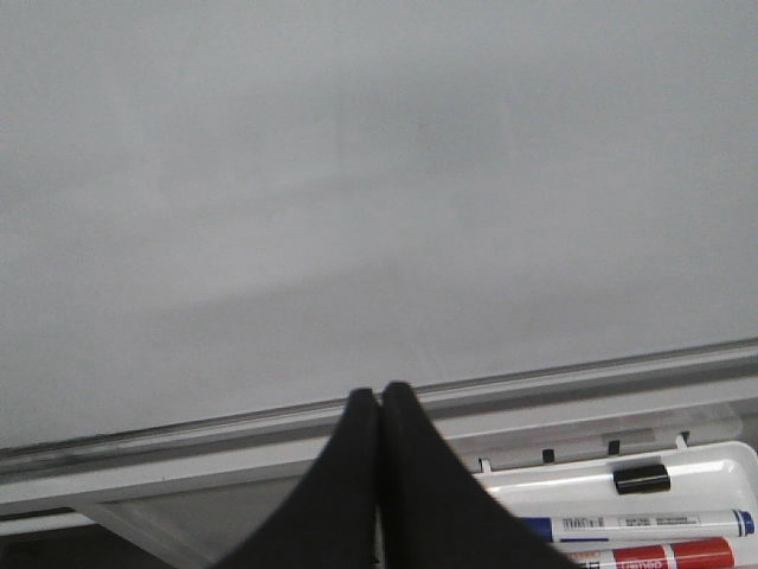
(1) Which direction, left or right, would a camera pan that heads toward the white tray seen at 712,468?
Solution: right
(2) Which direction, left or right, do you sweep the black cap seen at 641,478 to get it closer to the gripper, as the camera sees it?
Solution: left
(3) Could the gripper sweep through the whole left half of the photo and hit the blue marker seen at 641,523?
Solution: no
